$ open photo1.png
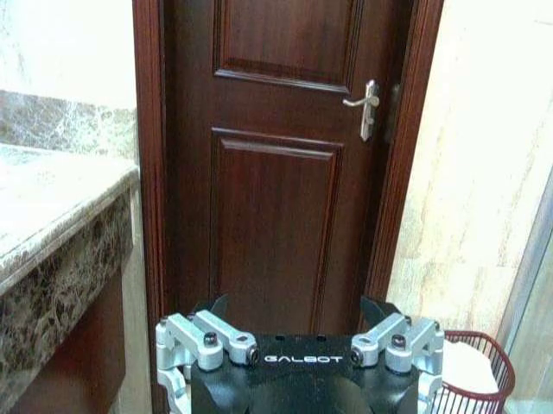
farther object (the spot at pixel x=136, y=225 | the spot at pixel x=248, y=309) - The spot at pixel x=248, y=309.
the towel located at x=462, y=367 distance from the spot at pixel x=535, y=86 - 0.689m.
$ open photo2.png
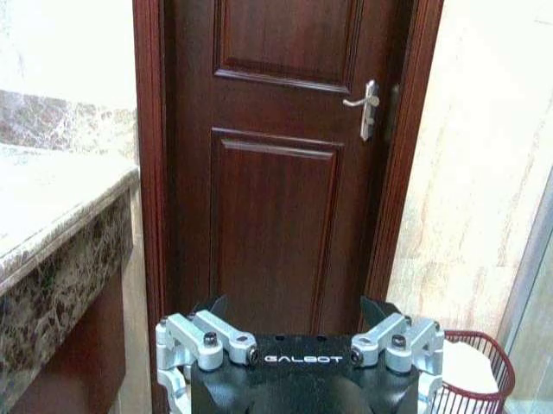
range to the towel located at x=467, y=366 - 0.926m.
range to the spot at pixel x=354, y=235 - 1.014m.
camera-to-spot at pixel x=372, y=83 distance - 0.883m.
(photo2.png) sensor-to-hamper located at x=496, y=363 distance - 0.958m.
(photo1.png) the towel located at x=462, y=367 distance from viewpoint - 0.921m.
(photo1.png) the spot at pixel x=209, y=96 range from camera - 0.862m.
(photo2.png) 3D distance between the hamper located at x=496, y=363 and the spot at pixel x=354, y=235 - 0.582m.
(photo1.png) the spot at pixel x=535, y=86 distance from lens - 0.816m.
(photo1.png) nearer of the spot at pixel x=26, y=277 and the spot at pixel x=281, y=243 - The spot at pixel x=26, y=277.
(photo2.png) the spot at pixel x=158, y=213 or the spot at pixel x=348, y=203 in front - The spot at pixel x=158, y=213.
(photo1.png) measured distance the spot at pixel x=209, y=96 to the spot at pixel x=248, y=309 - 0.591m.
